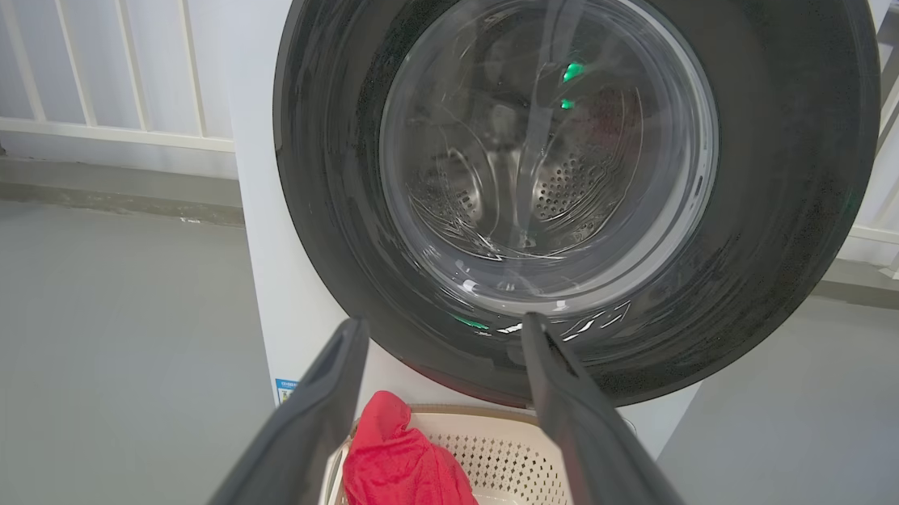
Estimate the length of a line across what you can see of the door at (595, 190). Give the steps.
Real size ≈ 47.2 cm
Edge pixels: (284, 190), (865, 190)
Size in the image = 865 - 284 = 581 px
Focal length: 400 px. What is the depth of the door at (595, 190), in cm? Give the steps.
Distance = focal length × real size / size in the image = 400 × 47.2 / 581 = 32.5 cm
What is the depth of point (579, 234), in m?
0.443
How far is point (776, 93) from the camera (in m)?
0.300
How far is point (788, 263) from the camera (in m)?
0.319
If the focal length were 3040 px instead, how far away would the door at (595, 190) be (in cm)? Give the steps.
Distance = focal length × real size / size in the image = 3040 × 47.2 / 581 = 247.0 cm
